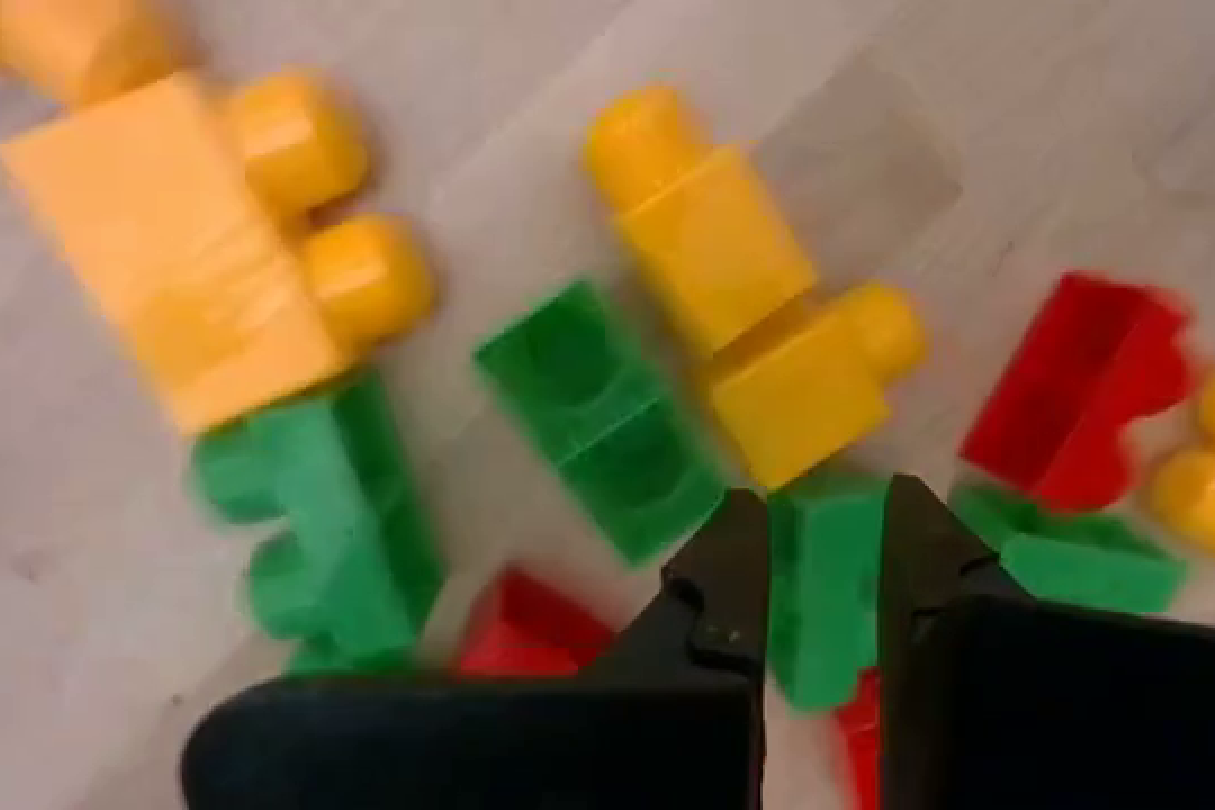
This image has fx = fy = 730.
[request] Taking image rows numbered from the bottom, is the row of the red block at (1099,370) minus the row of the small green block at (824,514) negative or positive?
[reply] positive
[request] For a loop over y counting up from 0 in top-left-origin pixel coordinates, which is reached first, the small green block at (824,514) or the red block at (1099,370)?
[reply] the red block
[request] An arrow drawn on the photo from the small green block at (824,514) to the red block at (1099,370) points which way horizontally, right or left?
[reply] right
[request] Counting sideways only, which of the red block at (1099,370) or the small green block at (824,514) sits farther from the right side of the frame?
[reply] the small green block
